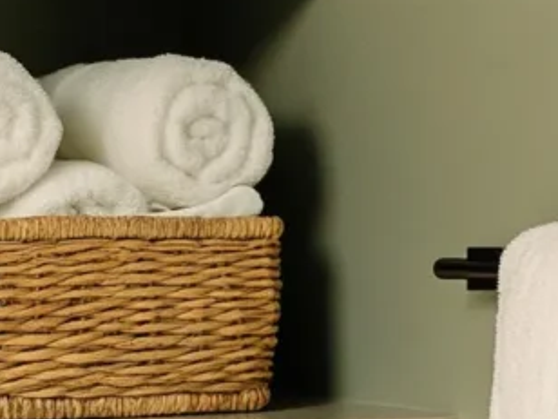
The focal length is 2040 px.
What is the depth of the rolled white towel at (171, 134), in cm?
171.1
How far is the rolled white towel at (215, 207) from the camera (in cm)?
171.2
